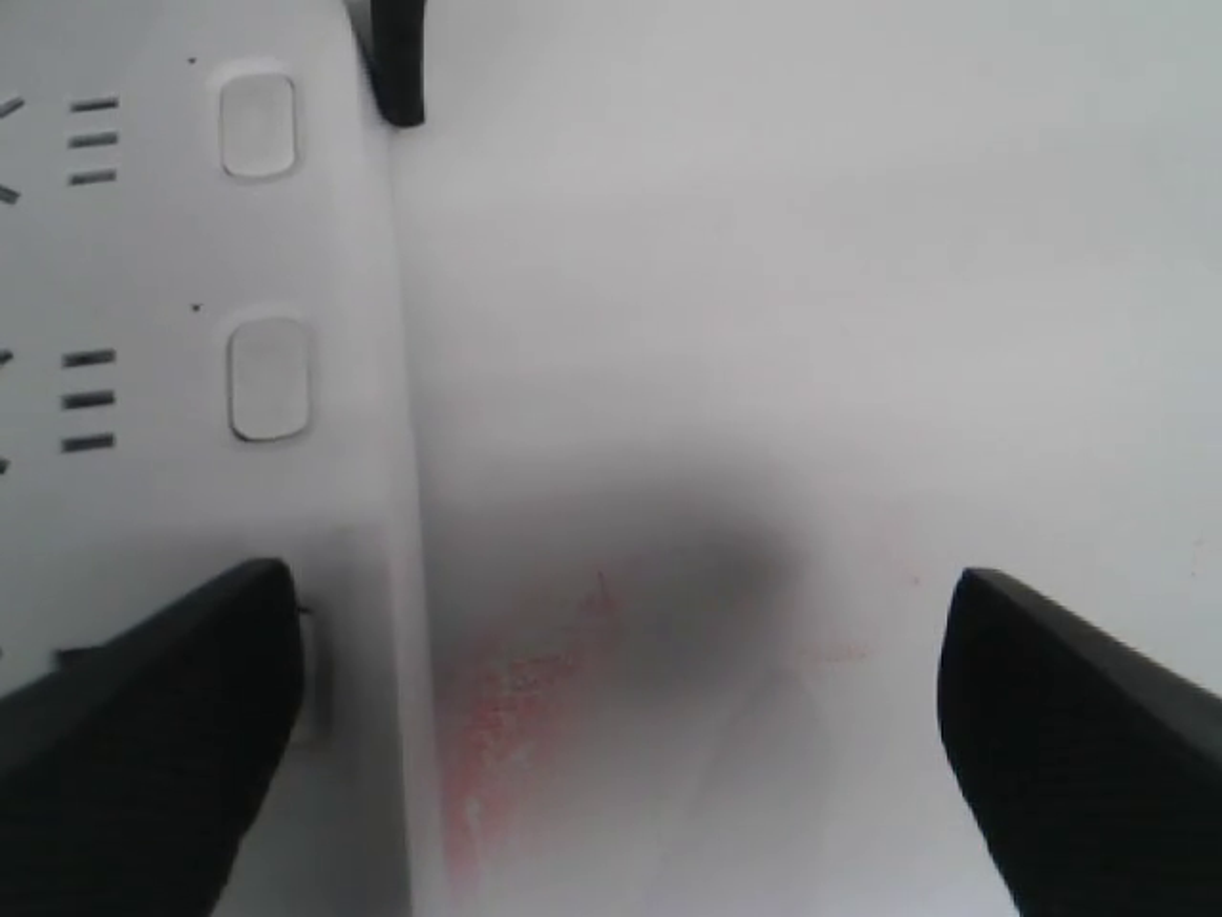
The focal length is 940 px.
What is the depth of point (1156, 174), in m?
0.17
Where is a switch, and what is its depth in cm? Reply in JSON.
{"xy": [270, 348], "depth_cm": 13.2}
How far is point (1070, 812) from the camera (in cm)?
9.3
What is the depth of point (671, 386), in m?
0.16
